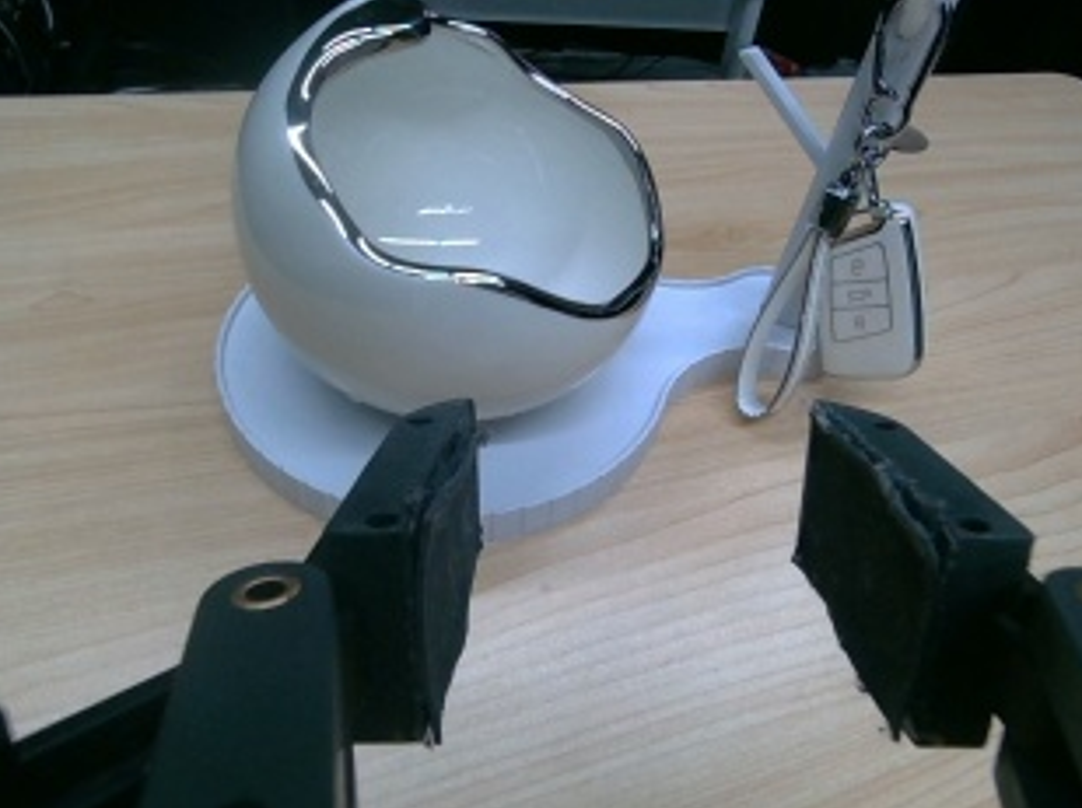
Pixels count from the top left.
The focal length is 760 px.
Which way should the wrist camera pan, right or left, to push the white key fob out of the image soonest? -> Left.
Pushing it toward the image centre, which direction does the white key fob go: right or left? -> Left.
